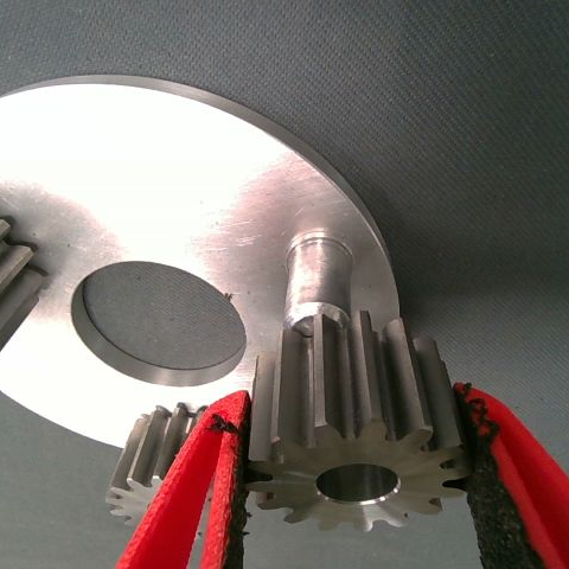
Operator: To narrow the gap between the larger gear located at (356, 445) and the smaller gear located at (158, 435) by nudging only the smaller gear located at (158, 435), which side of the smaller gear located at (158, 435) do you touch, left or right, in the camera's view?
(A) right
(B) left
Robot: (B) left
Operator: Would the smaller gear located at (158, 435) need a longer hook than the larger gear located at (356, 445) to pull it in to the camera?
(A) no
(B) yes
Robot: (B) yes
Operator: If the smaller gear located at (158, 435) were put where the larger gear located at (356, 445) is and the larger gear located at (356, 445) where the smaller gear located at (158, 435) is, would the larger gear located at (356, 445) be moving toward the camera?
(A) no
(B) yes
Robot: (A) no
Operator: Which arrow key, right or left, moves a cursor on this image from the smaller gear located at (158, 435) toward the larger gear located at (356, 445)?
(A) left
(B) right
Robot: (B) right
